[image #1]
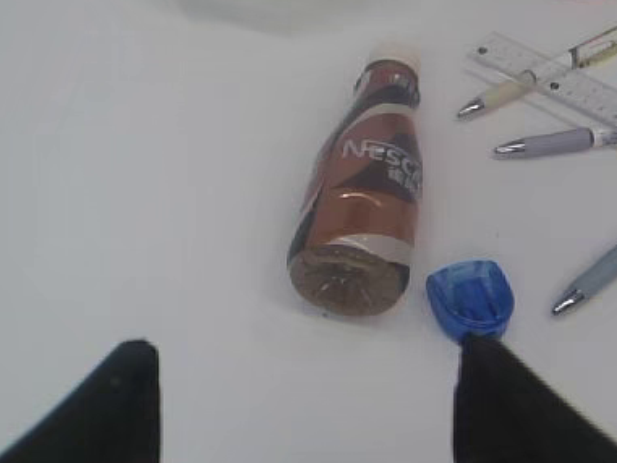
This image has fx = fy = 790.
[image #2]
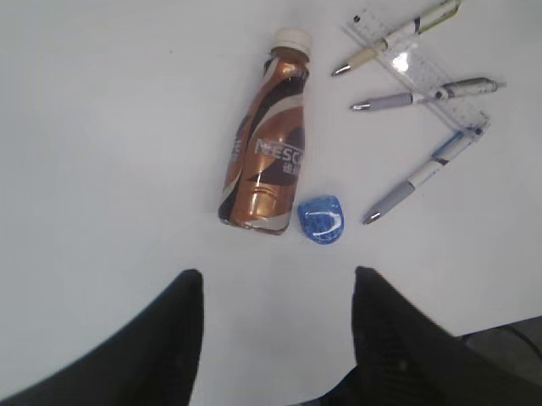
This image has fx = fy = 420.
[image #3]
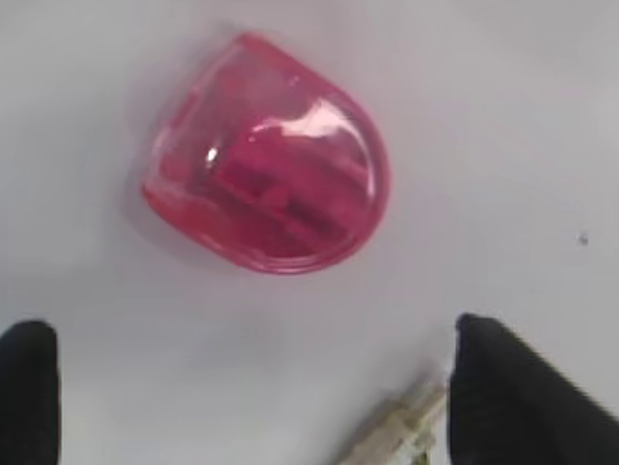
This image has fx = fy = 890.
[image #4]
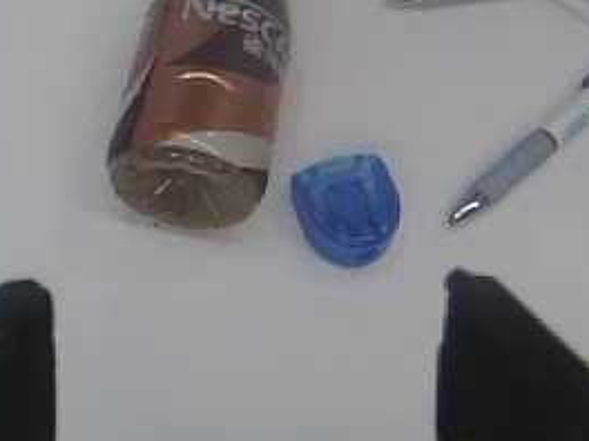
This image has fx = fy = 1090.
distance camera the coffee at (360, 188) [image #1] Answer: Roughly 14.7 inches.
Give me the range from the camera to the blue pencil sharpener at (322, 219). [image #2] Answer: Close to 14.0 inches.
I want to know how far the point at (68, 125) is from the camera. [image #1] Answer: Roughly 18.8 inches.
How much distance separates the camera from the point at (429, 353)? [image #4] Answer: 16.1 inches.
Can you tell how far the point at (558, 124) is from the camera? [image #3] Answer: Close to 7.0 inches.
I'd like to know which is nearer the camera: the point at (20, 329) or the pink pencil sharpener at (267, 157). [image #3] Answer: The point at (20, 329) is nearer.
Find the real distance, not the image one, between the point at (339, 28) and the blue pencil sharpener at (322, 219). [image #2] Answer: Looks like 6.8 inches.
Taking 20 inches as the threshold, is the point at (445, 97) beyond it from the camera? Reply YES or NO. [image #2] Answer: NO
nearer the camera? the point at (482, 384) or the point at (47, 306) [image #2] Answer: The nearer one is the point at (482, 384).
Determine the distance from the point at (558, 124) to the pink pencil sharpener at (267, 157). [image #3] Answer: 2.5 inches or so.
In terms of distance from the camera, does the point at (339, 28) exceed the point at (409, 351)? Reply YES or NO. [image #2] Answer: YES
